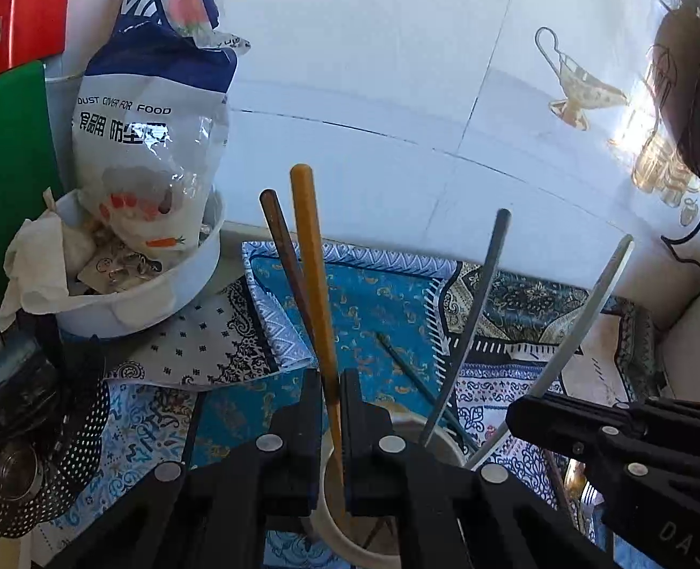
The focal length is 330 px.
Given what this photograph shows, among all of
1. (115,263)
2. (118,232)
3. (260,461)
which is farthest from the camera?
(115,263)

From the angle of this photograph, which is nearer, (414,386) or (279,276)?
(414,386)

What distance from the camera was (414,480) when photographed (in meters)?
0.063

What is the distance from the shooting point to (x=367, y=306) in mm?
355

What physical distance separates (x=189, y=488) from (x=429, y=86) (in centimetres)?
30.0

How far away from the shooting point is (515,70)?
0.711ft

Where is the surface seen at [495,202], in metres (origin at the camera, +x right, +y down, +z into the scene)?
(0.151, -0.085, 0.310)

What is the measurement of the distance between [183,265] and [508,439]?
31.8 centimetres

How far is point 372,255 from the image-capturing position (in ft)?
1.083

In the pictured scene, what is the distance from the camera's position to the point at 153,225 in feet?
0.630

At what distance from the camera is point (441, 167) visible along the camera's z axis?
0.290 m

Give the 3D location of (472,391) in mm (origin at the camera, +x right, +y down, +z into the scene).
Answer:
(124, 106, 304)

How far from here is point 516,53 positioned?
206 millimetres

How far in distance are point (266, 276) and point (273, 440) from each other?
0.275 metres

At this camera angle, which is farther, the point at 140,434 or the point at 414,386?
the point at 414,386

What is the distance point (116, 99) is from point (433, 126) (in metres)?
0.252

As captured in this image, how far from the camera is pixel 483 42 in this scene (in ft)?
0.671
